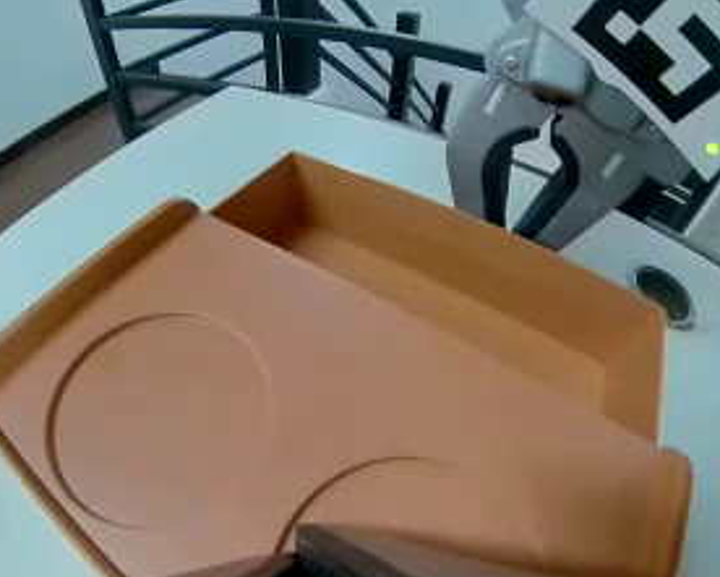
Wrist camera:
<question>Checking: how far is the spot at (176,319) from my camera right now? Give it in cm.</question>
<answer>approximately 14.2 centimeters</answer>
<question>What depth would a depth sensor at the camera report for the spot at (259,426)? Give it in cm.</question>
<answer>approximately 11.8 centimeters</answer>
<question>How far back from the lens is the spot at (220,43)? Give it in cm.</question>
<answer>approximately 227.9 centimeters</answer>
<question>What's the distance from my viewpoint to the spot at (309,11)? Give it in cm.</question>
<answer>approximately 154.4 centimeters</answer>
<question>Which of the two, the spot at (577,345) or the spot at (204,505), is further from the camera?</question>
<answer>the spot at (577,345)</answer>
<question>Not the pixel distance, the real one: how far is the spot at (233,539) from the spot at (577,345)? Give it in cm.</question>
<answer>approximately 22.1 centimeters</answer>
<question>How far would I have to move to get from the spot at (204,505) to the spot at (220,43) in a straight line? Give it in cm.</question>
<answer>approximately 286.2 centimeters</answer>
